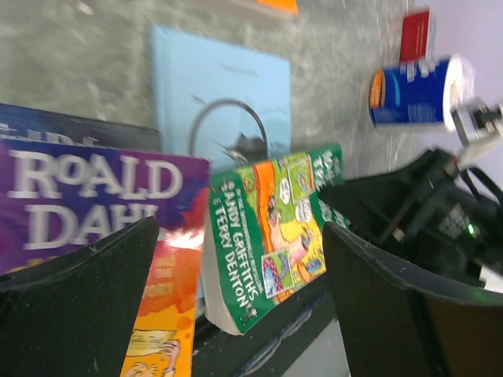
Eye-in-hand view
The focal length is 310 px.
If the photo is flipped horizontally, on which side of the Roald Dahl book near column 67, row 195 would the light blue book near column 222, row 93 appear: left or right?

left

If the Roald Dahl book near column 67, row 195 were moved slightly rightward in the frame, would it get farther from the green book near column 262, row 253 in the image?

no

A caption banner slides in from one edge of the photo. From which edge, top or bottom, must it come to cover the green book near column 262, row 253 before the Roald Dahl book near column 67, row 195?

bottom

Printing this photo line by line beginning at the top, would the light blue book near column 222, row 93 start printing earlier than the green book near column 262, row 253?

yes

